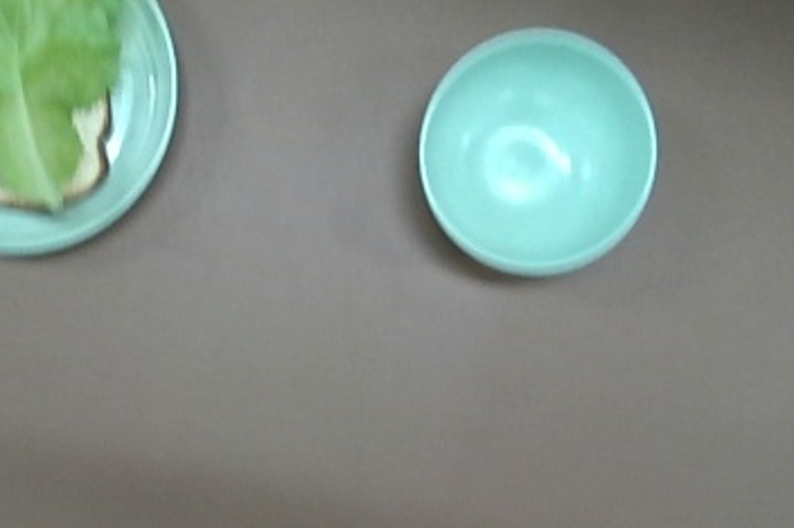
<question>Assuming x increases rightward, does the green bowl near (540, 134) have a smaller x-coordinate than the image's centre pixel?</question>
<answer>no</answer>
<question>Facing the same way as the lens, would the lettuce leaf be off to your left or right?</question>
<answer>left</answer>
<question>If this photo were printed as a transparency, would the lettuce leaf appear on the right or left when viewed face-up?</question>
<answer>left</answer>
